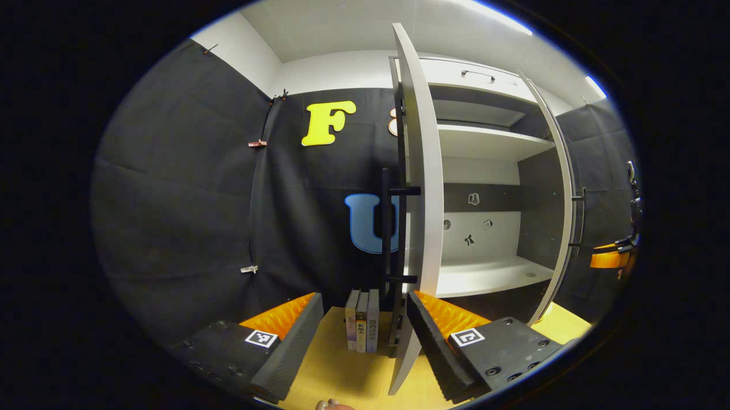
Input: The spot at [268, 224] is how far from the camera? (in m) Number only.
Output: 0.812
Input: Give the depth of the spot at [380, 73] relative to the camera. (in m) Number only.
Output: 0.906
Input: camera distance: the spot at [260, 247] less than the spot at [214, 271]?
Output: No
